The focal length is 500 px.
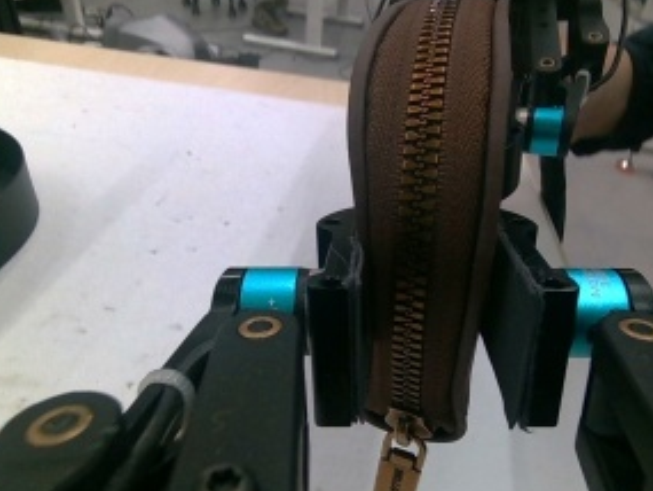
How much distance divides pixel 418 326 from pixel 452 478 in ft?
0.359

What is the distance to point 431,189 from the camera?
8.4 centimetres

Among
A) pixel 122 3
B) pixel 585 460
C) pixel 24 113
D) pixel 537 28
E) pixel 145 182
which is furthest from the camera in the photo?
pixel 122 3

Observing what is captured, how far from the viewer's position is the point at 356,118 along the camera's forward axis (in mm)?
88

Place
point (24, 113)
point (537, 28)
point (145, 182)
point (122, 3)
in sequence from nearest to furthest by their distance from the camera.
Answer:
point (537, 28) < point (145, 182) < point (24, 113) < point (122, 3)

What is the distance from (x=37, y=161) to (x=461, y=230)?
317 mm

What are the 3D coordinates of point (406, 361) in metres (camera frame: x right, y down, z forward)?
(0.016, 0.022, 0.094)

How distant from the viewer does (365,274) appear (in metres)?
0.089

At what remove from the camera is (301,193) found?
0.319 metres

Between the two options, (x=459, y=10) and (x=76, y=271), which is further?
(x=76, y=271)

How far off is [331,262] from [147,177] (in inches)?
10.24

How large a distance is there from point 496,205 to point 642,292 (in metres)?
0.028

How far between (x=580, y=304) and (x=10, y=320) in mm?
224

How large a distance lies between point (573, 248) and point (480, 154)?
161.8cm

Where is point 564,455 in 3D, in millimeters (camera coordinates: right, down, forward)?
(91, 80, 181)

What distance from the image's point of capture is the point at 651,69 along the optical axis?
28.7cm

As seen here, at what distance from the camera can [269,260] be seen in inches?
10.36

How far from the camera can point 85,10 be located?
250.9 cm

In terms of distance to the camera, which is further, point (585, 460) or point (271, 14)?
point (271, 14)

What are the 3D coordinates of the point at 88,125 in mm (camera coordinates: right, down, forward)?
(-168, -86, 371)

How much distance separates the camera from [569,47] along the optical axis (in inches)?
6.69

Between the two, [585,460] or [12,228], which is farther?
[12,228]

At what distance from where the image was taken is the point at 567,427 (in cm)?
19.0
